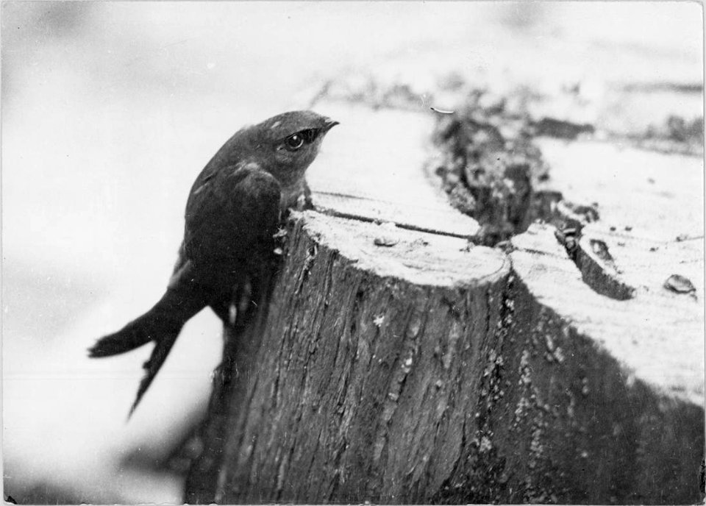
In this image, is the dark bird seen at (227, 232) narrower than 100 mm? Yes.
